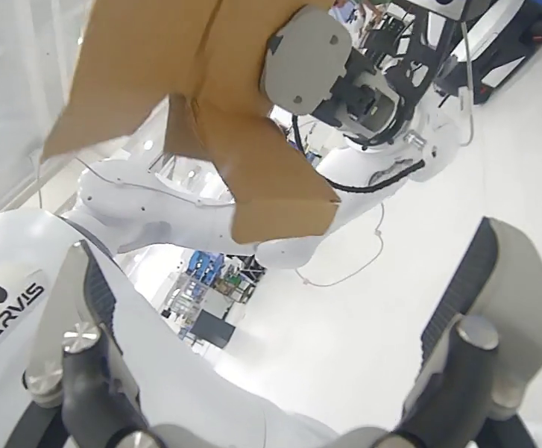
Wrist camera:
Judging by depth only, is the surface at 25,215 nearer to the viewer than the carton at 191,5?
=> nope
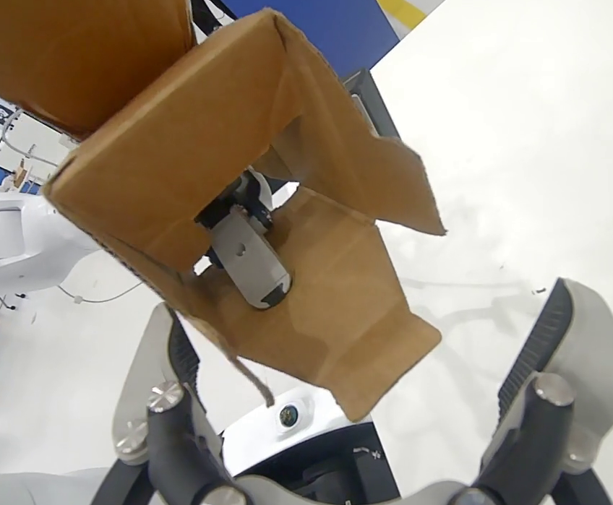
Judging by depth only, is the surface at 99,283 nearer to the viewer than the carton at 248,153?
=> nope
